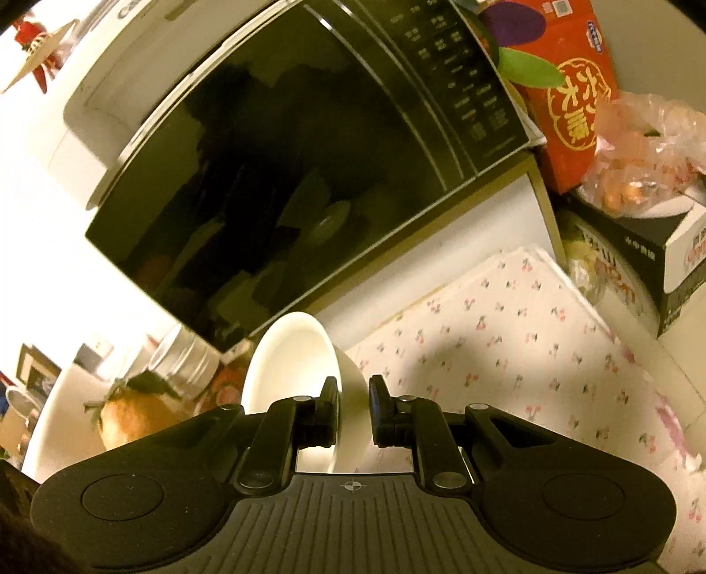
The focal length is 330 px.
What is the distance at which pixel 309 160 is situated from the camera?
26.5 centimetres

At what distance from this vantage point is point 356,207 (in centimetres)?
30.1

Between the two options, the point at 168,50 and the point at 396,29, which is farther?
the point at 168,50

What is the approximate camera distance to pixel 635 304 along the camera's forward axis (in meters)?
0.443

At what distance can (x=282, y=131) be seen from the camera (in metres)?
0.246

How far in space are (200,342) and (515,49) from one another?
0.539 metres

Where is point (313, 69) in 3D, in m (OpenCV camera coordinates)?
(-0.033, -0.190, 0.216)

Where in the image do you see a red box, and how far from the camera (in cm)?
(569,97), 35.6 cm

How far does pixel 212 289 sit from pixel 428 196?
246 millimetres

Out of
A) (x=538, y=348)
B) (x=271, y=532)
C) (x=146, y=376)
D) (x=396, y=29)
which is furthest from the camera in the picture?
(x=146, y=376)

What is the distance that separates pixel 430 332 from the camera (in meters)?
0.379

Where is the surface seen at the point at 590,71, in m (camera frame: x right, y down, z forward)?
(0.376, -0.372, 0.321)

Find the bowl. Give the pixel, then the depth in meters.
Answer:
(291,367), 0.193 meters

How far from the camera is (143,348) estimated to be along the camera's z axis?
43.5cm

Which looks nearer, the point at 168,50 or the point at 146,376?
the point at 168,50

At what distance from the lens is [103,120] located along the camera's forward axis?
0.789 feet

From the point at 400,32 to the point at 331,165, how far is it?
13.8 cm

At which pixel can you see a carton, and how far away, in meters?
[636, 274], 0.394 meters

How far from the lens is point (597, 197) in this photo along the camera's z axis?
40.6 cm

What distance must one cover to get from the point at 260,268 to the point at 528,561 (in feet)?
1.086
